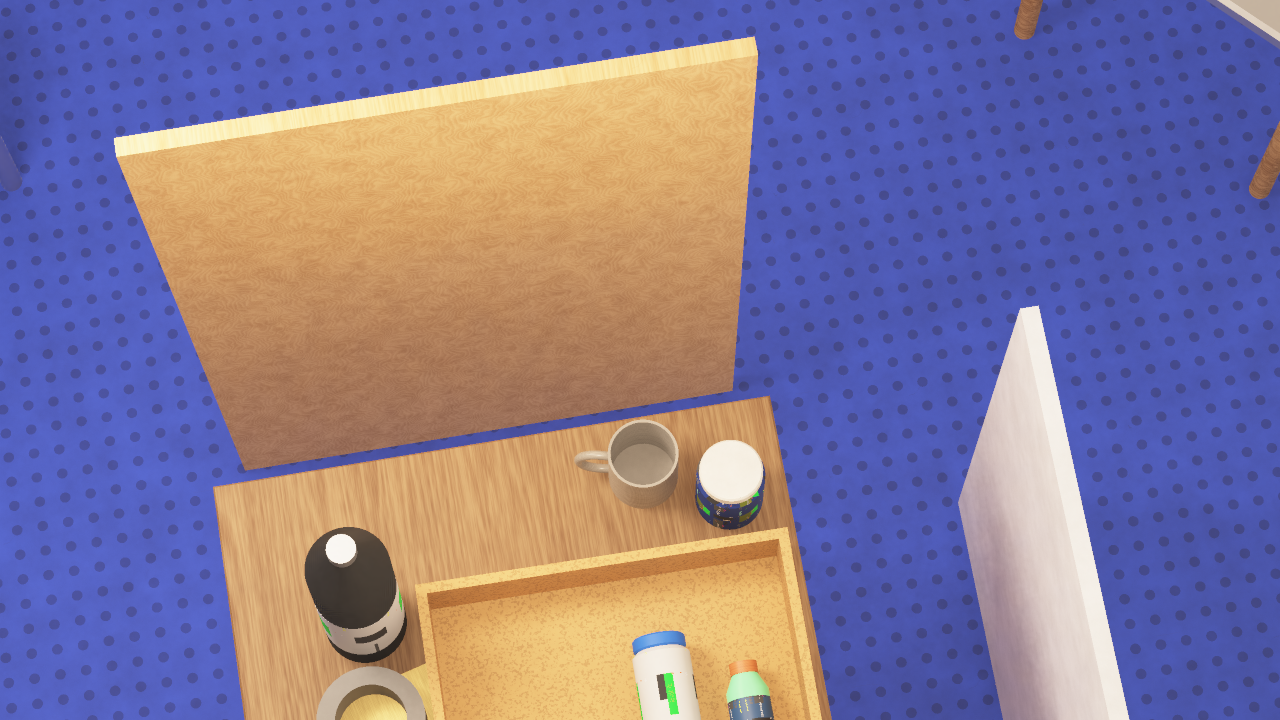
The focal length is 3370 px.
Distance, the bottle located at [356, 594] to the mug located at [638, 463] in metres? Approximately 0.43 meters.
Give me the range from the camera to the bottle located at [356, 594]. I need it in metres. Somewhere near 3.38 meters.
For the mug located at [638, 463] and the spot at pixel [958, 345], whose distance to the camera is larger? It's the spot at pixel [958, 345].
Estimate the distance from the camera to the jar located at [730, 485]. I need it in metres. 3.56 meters.
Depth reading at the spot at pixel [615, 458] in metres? About 3.68 meters from the camera.
